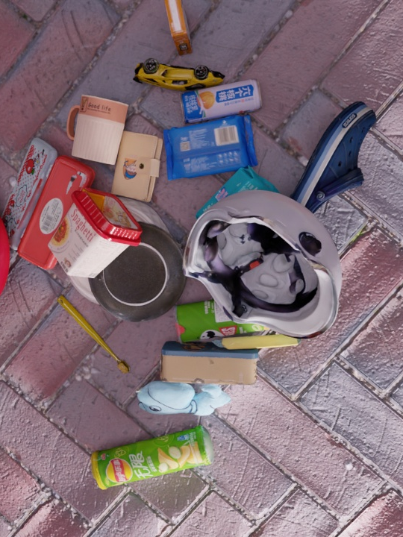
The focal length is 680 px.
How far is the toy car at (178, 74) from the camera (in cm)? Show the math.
Edge pixels: (134, 69), (222, 81)
Real size ≈ 15.1 cm
Apparent size = √((222 - 134)² + (81 - 69)²) = 89 px
Distance = focal length × real size / apparent size = 680 × 15.1 / 89 = 115.4 cm
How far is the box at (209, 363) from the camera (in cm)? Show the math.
Edge pixels: (160, 361), (256, 365)
Real size ≈ 16.9 cm
Apparent size = √((256 - 160)² + (365 - 361)²) = 96 px
Distance = focal length × real size / apparent size = 680 × 16.9 / 96 = 119.7 cm
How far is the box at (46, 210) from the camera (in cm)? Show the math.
Edge pixels: (65, 156), (20, 257)
Real size ≈ 19.7 cm
Apparent size = √((65 - 20)² + (257 - 156)²) = 111 px
Distance = focal length × real size / apparent size = 680 × 19.7 / 111 = 120.7 cm
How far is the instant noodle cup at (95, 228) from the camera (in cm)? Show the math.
Edge pixels: (55, 257), (125, 205)
Real size ≈ 14.5 cm
Apparent size = √((125 - 55)² + (257 - 205)²) = 87 px
Distance = focal length × real size / apparent size = 680 × 14.5 / 87 = 113.3 cm
